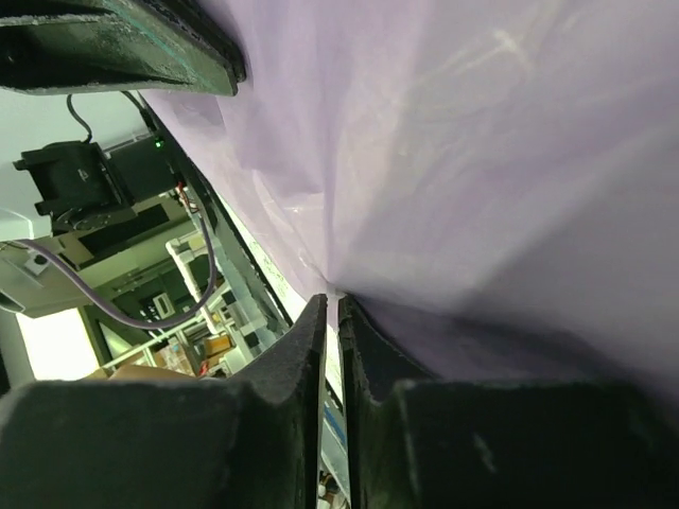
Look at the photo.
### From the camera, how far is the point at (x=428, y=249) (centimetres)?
The depth is 9 cm.

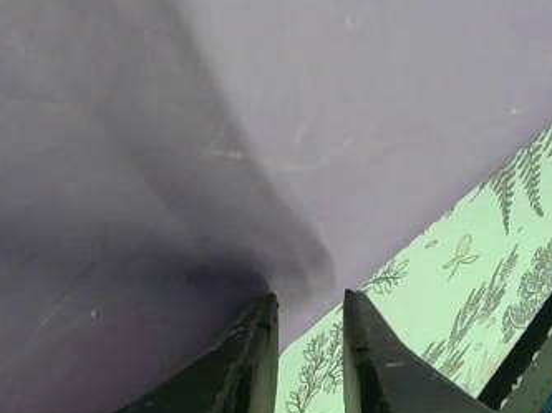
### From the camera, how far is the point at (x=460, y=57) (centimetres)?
The depth is 17 cm.

